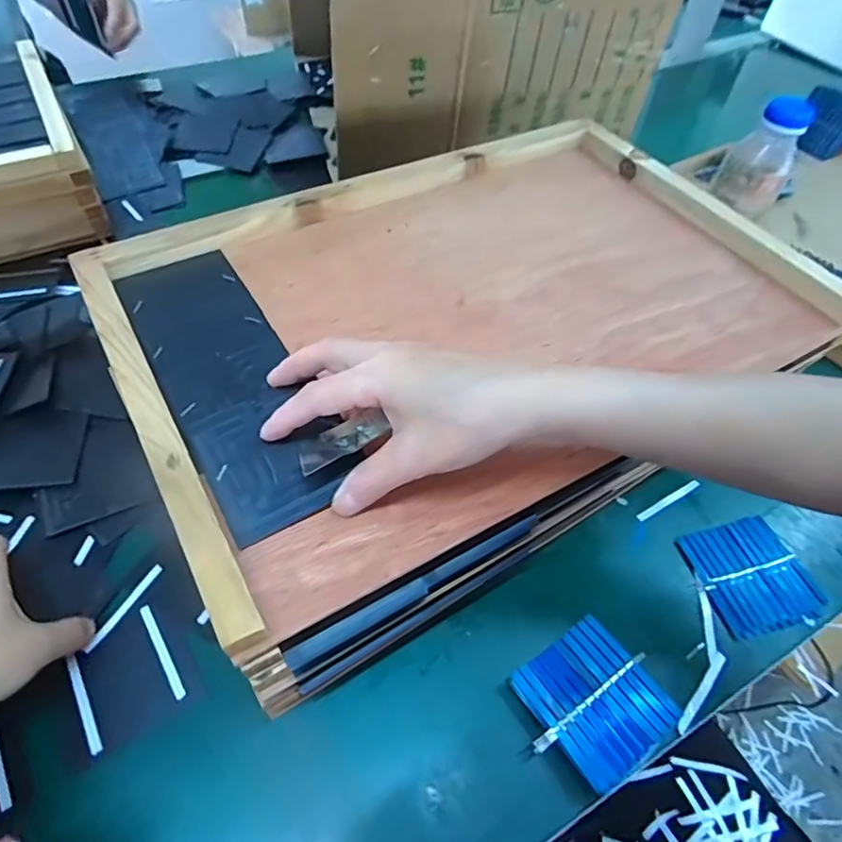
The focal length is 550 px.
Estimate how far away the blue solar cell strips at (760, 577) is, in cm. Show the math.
Edges: (676, 540), (825, 613)
Real span ≈ 11.8 cm
Span in pixels = √((825 − 676)² + (613 − 540)²) = 166 px
Depth = focal length × real span / span in pixels = 550 × 11.8 / 166 = 39.1 cm
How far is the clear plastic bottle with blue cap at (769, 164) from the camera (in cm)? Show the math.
Edges: (799, 96), (733, 209)
Real span ≈ 12.9 cm
Span in pixels = √((799 − 733)² + (209 − 96)²) = 131 px
Depth = focal length × real span / span in pixels = 550 × 12.9 / 131 = 54.2 cm
